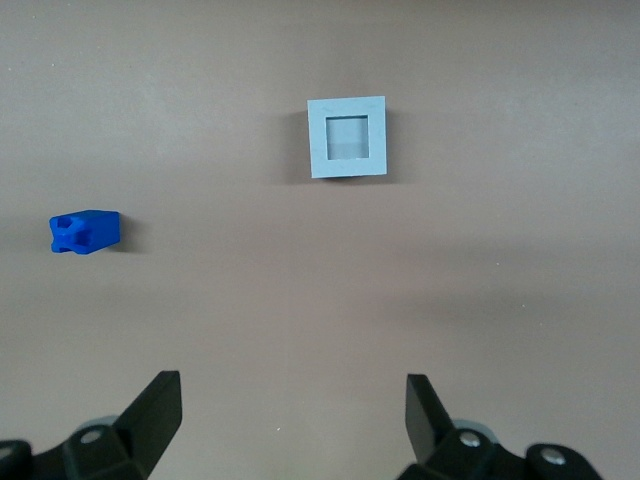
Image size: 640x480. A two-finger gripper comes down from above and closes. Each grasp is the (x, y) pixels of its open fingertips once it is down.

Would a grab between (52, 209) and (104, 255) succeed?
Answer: Yes

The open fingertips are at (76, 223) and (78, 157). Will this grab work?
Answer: No

